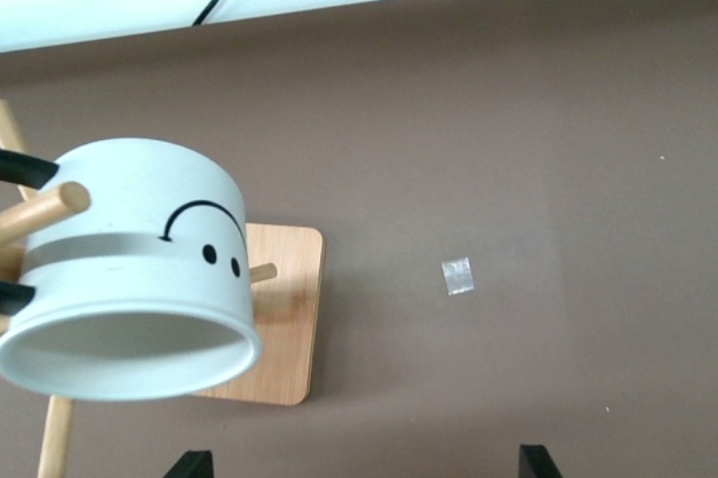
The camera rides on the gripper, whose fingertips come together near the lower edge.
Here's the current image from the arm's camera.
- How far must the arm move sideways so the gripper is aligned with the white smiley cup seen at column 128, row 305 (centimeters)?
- 8.5cm left
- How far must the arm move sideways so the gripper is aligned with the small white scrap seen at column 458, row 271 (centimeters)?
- 6.2cm right
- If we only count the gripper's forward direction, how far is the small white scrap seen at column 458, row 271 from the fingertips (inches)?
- about 12.4in
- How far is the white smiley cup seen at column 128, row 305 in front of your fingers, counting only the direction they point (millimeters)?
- about 19mm
